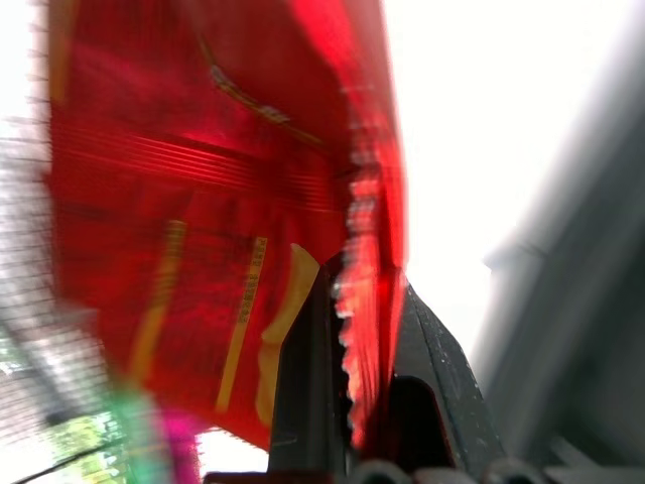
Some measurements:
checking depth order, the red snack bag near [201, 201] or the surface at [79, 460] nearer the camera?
red snack bag near [201, 201]
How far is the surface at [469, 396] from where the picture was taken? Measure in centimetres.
6.3
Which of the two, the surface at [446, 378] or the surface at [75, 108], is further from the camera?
surface at [75, 108]
